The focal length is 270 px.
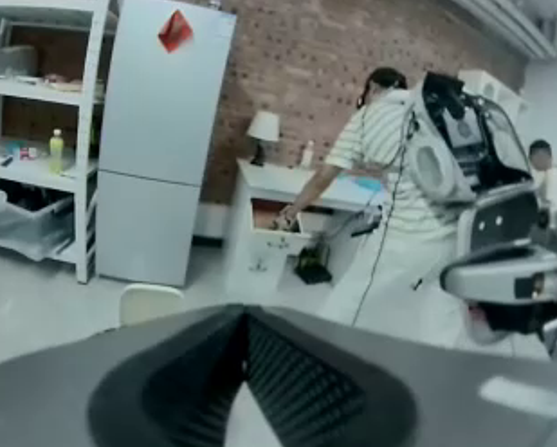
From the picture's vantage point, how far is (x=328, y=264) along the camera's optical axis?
2288 mm

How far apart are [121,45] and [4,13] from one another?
886mm

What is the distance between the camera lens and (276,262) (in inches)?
68.62

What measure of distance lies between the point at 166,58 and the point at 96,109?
0.689 meters

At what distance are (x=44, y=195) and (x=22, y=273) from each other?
48.7 cm

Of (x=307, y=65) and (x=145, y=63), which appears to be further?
(x=307, y=65)

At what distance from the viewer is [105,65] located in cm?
133.7

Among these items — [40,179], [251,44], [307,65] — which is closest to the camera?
[40,179]

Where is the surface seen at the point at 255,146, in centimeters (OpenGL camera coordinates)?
(-16.6, 56.3, -193.7)

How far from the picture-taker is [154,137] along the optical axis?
1.144 meters

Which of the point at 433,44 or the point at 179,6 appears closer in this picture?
the point at 179,6

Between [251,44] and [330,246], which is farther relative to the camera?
[330,246]

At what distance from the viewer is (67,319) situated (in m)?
1.101

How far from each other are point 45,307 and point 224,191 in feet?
4.555

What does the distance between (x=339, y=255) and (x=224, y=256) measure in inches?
34.70

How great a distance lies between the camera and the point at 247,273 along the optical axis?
1.718m

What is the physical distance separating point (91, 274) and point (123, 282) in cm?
20.8

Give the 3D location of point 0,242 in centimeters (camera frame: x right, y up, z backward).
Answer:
(-149.8, -17.3, -106.0)

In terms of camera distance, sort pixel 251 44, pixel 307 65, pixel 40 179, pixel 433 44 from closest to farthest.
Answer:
pixel 40 179 → pixel 251 44 → pixel 307 65 → pixel 433 44

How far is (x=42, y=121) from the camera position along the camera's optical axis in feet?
4.529

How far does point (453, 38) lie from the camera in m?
2.048

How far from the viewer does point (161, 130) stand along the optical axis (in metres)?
1.139

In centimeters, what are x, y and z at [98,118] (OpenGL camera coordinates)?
(-112.5, 63.8, -138.7)
